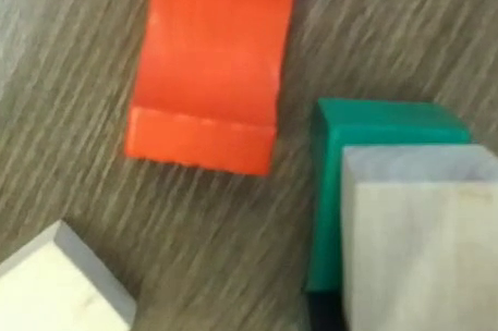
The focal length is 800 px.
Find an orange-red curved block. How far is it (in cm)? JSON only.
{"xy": [218, 24], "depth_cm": 16.7}
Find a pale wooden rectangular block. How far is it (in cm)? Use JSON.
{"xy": [436, 296], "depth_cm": 14.9}
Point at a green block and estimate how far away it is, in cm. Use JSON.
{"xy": [392, 122], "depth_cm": 17.1}
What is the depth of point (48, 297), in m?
0.19
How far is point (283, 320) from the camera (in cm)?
20.9
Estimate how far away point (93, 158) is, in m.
0.19
